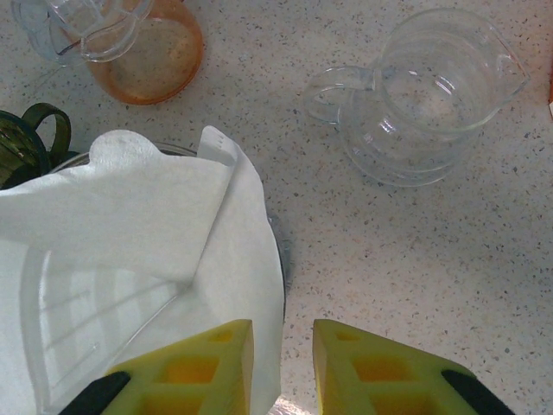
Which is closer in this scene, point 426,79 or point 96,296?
point 96,296

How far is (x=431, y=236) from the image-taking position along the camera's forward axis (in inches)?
10.82

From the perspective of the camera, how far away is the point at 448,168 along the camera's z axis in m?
0.281

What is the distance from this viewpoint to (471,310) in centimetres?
26.4

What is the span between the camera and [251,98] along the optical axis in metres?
0.304

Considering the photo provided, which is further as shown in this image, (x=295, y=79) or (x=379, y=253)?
(x=295, y=79)

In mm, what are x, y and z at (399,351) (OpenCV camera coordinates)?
(25, 29, 70)

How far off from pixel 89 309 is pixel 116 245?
2.9 cm

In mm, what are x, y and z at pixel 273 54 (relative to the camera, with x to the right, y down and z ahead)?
(-4, -143, 308)

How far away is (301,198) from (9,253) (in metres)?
0.211

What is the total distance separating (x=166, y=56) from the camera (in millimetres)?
314

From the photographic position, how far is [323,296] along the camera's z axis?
0.275 m

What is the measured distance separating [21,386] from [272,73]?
0.278 meters

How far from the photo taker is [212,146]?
0.390 ft

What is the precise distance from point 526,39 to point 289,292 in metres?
0.299

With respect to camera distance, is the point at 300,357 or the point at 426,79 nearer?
the point at 300,357

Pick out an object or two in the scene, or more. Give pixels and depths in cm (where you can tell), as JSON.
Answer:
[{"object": "orange cup", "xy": [160, 47], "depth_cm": 31.6}, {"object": "clear glass server", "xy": [423, 96]}, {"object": "filter", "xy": [130, 243], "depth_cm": 12.8}]

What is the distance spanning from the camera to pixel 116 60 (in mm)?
319
